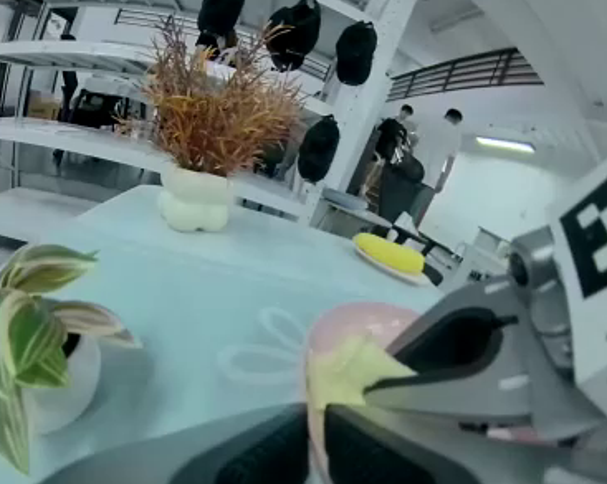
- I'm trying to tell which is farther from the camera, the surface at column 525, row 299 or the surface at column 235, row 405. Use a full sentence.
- When the surface at column 525, row 299 and the surface at column 235, row 405 are compared by camera distance, the farther is the surface at column 235, row 405.
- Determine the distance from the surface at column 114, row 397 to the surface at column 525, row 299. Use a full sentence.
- As the crow flies, the surface at column 114, row 397 to the surface at column 525, row 299 is 22.2cm.
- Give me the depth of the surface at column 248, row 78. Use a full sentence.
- The distance between the lens and the surface at column 248, row 78 is 24.7cm.
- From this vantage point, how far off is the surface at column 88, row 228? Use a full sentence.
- Measured from the camera, the surface at column 88, row 228 is 23.5cm away.
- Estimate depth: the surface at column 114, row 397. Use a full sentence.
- From the viewpoint of this photo, the surface at column 114, row 397 is 9.8cm away.
